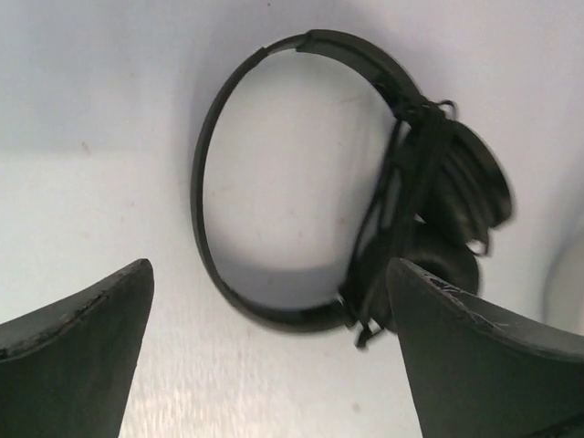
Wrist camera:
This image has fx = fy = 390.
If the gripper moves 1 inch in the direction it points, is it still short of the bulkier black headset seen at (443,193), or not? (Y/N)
Y
